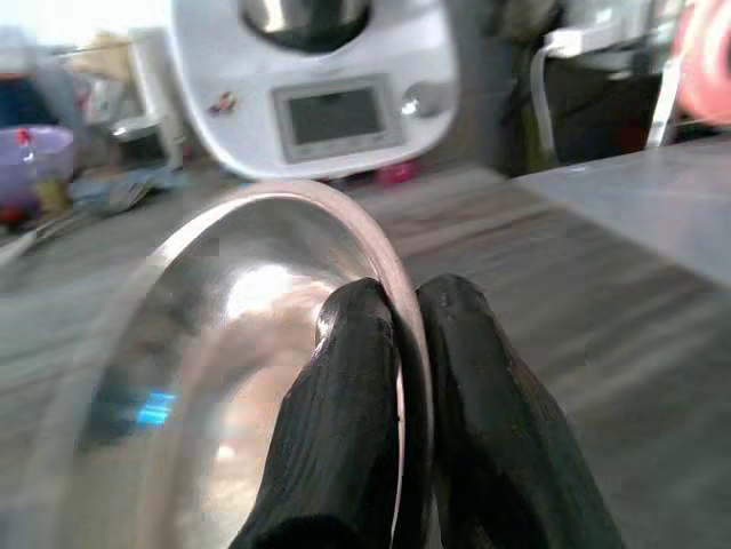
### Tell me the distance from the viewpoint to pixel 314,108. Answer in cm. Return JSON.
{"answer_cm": 47}

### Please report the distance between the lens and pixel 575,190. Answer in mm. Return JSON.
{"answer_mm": 414}

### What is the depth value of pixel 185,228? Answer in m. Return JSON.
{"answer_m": 0.16}

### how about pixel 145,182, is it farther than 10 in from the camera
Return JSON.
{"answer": true}

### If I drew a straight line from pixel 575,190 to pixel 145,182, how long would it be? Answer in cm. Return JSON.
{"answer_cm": 45}

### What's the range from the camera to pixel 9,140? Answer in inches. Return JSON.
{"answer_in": 22}

